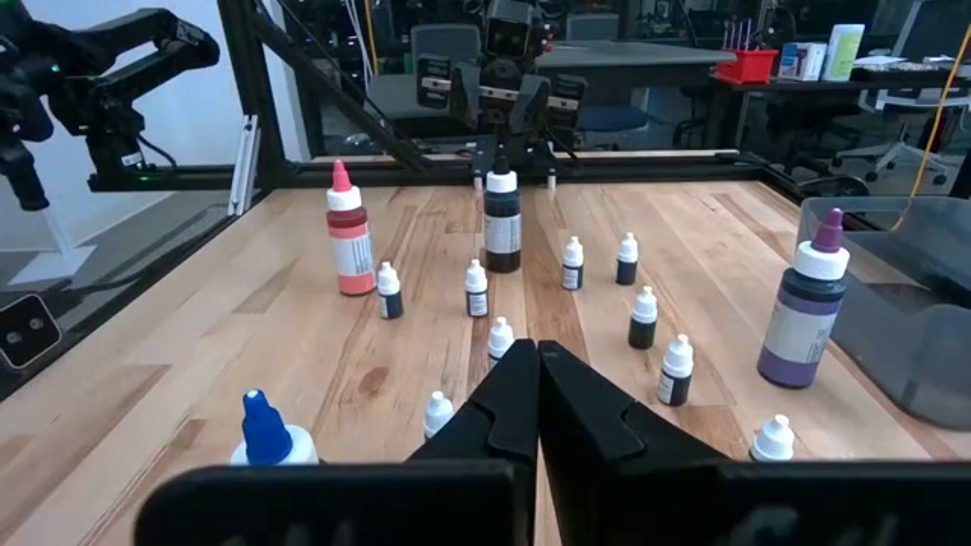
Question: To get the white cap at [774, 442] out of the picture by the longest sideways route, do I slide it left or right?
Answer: Left

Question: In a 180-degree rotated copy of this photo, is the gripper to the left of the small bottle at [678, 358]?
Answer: No

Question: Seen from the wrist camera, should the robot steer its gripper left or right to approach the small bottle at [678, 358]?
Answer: Right

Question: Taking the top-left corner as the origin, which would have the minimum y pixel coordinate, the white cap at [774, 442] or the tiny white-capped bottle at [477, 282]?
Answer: The tiny white-capped bottle

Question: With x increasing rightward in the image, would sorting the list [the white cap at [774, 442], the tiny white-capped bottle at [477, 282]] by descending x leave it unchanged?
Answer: Yes

